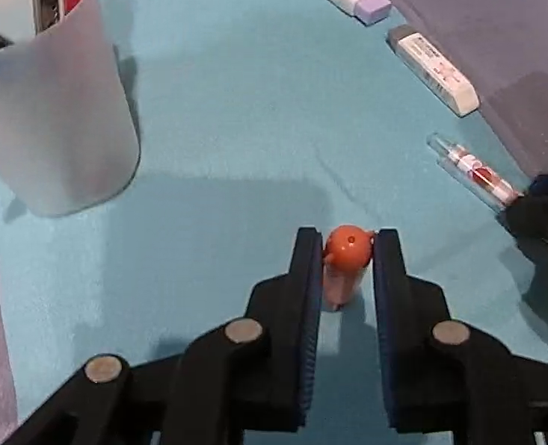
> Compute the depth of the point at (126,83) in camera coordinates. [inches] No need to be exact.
9 inches
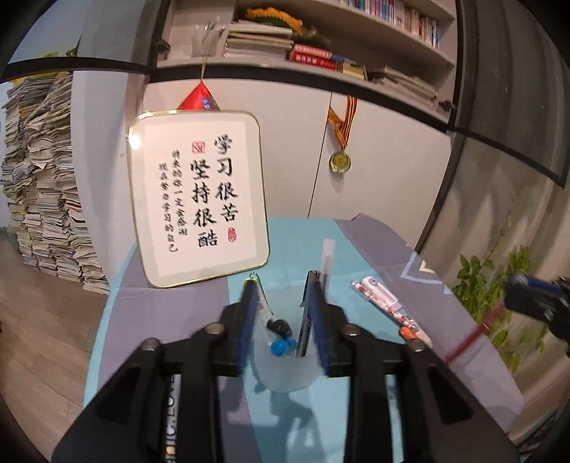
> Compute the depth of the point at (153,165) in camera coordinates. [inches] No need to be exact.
9 inches
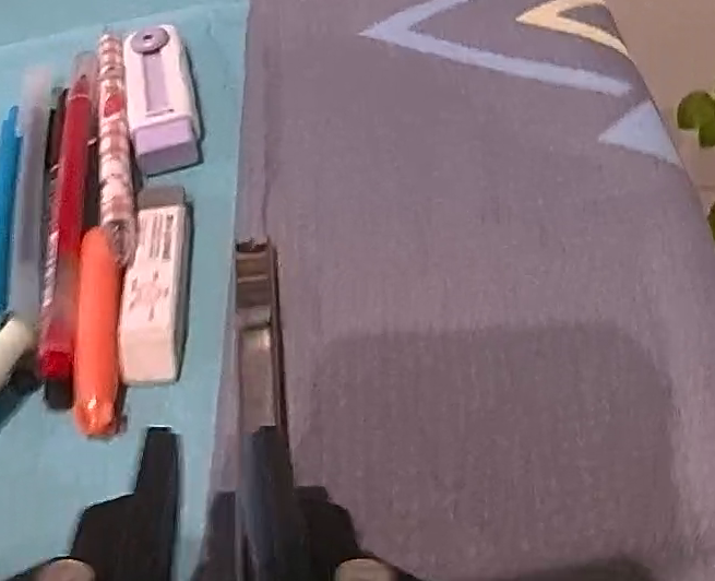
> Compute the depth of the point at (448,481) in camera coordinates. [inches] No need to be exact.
6 inches
